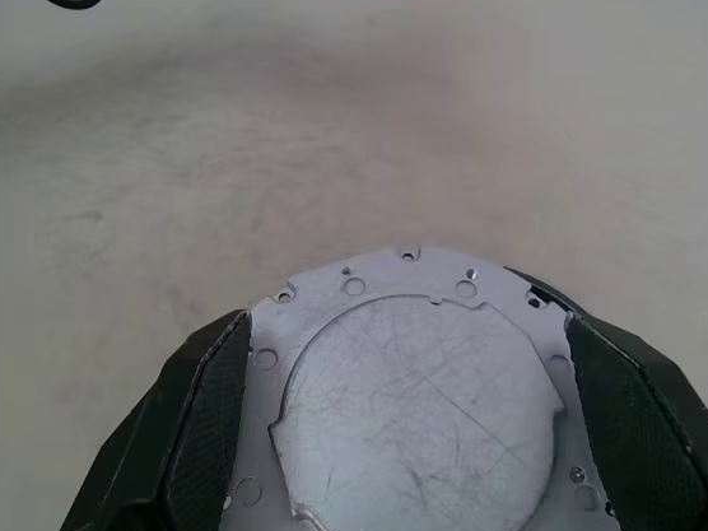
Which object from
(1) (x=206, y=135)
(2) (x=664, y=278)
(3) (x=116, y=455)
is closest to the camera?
(3) (x=116, y=455)

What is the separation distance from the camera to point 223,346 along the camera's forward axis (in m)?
0.091

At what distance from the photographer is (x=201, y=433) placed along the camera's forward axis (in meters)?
0.075

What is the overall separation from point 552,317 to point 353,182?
0.314 feet

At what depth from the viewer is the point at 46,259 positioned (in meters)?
0.165

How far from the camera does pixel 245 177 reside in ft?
0.621

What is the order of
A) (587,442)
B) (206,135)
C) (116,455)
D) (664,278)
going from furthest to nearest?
(206,135) > (664,278) > (587,442) > (116,455)

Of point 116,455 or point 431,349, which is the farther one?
point 431,349

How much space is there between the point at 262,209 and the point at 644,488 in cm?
13.7

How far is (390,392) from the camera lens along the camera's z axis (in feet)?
0.318

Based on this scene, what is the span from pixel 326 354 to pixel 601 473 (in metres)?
0.054

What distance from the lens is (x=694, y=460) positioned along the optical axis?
64 millimetres

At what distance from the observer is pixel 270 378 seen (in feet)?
0.332

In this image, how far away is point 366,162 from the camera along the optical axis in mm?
192

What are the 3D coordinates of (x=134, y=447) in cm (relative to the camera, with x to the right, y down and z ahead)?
(-2.9, 2.4, 6.7)

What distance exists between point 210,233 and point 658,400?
0.136 meters

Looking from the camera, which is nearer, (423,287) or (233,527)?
(233,527)

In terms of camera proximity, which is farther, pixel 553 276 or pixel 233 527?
pixel 553 276

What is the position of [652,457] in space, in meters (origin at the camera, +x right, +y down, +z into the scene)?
(0.043, 0.027, 0.072)

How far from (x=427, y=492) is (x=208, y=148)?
0.163m

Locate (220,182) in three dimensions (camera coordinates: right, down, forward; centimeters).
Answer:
(-5.0, -3.1, 18.8)

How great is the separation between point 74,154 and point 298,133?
93 mm

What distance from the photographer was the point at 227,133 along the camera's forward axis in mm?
211
